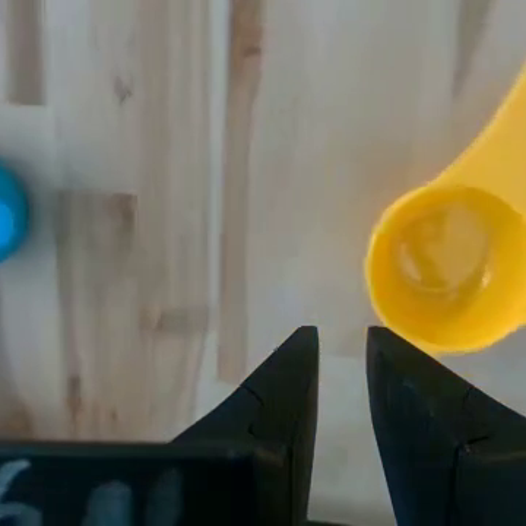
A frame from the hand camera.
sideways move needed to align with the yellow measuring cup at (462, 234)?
right by 6.5 cm
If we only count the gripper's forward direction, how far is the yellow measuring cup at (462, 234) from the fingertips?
12.2 cm
